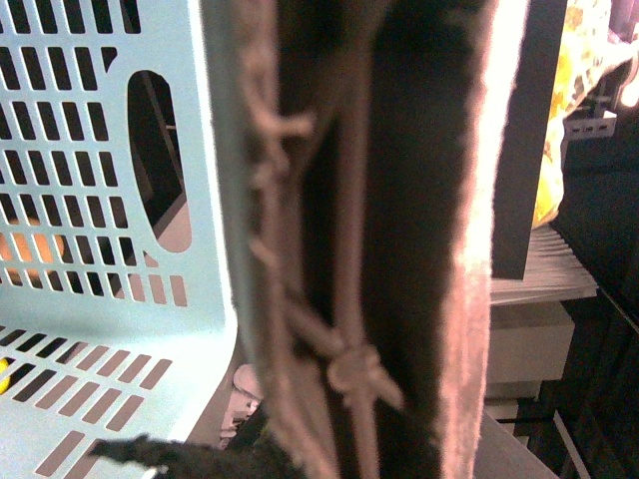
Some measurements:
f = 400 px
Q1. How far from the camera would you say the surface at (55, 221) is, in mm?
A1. 270

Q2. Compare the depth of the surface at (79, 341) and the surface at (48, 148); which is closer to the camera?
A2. surface at (48, 148)

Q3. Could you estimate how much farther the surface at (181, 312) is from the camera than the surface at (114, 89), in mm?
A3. 51

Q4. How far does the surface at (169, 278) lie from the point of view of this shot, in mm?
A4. 261

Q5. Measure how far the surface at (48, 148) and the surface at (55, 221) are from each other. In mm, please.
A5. 53

